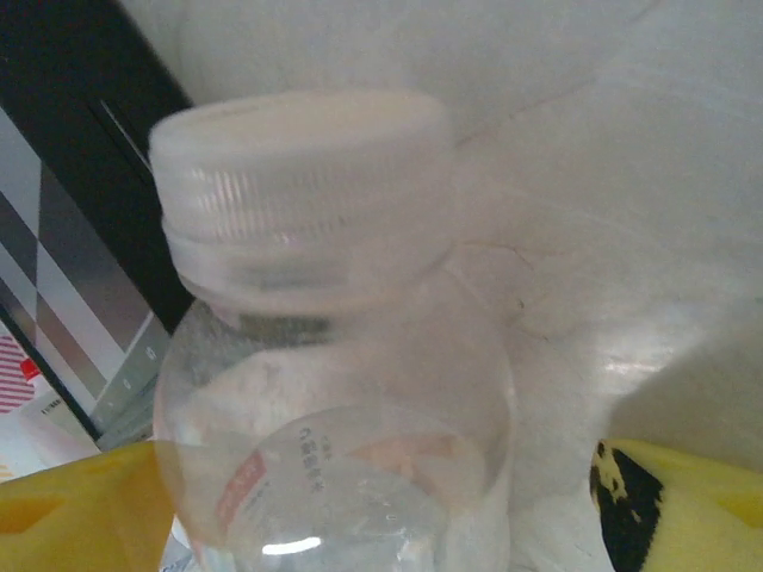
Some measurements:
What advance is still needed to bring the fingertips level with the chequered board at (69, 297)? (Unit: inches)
Something like 2.2 in.

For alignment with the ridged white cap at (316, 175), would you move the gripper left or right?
I'd say left.

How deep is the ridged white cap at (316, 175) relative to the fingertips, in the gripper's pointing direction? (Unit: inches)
0.7 in or so.

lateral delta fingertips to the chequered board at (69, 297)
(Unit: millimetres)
Should be 93 mm left.

